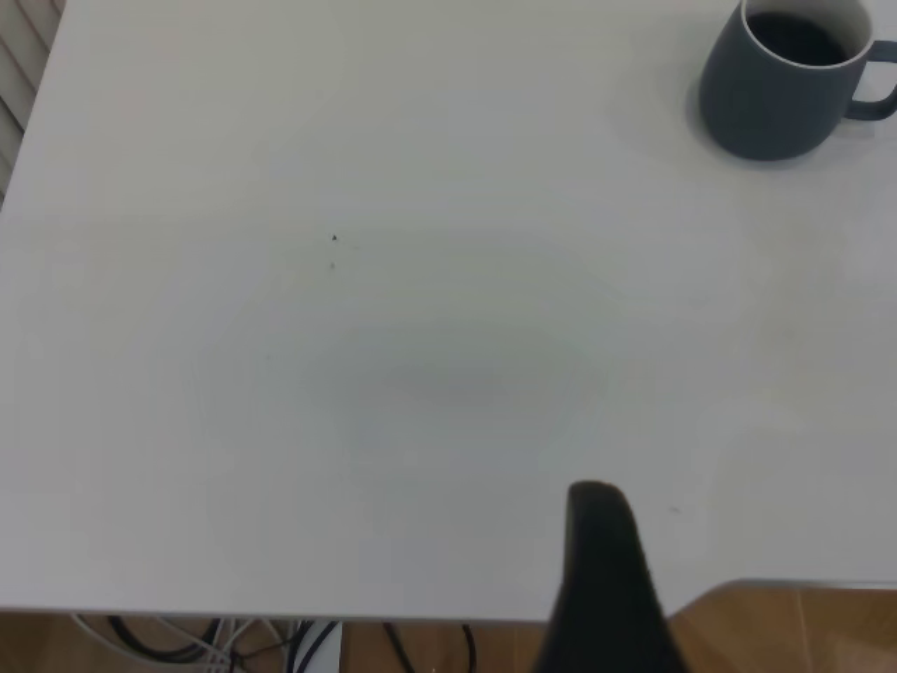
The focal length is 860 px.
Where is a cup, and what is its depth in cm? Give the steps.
Pixel: (778, 84)
Edges: (700, 80), (859, 80)
Apparent span = 859 - 700 = 159 px
Real span ≈ 9.6 cm
Depth = focal length * real span / apparent span = 860 * 9.6 / 159 = 51.9 cm
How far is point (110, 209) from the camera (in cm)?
54.3
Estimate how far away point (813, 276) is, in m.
0.517
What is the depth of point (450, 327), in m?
0.505
